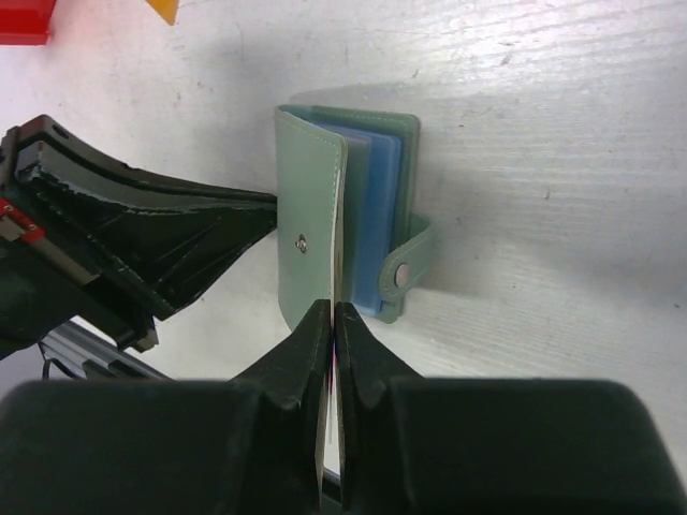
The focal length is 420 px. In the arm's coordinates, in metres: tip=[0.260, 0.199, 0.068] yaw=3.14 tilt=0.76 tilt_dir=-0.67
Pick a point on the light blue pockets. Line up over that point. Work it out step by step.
Light blue pockets: pixel (370, 215)
Going straight down, the gripper lands at: (375, 279)
Gap right in the picture ≈ -0.014 m
Gap up in the picture ≈ 0.019 m
Picture right, in the arm's axes = (cos(yaw), sin(yaw)) = (cos(3.14), sin(3.14)) = (-1.000, 0.002)
Picture up, in the arm's axes = (-sin(yaw), cos(yaw)) = (-0.002, -1.000)
Move = gap right · picture right + gap up · picture up = -0.014 · (-1.000, 0.002) + 0.019 · (-0.002, -1.000) = (0.014, -0.019) m
Goal = tip + move = (0.260, 0.199) + (0.014, -0.019) = (0.274, 0.180) m
Distance to move = √(0.014² + (-0.019)²) = 0.024 m
Lined up to begin with (within 0.02 m)? 0.024 ≥ 0.02, so no
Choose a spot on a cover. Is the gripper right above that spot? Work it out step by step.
Cover: pixel (306, 204)
Going straight down, the gripper lands at: (375, 279)
Gap right in the picture ≈ -0.033 m
Gap up in the picture ≈ 0.025 m
Picture right, in the arm's axes = (cos(yaw), sin(yaw)) = (cos(3.14), sin(3.14)) = (-1.000, 0.002)
Picture up, in the arm's axes = (-sin(yaw), cos(yaw)) = (-0.002, -1.000)
Move = gap right · picture right + gap up · picture up = -0.033 · (-1.000, 0.002) + 0.025 · (-0.002, -1.000) = (0.033, -0.025) m
Goal = tip + move = (0.260, 0.199) + (0.033, -0.025) = (0.293, 0.174) m
Distance to move = √(0.033² + (-0.025)²) = 0.041 m
Lined up (within 0.02 m)? 0.041 ≥ 0.02, so no
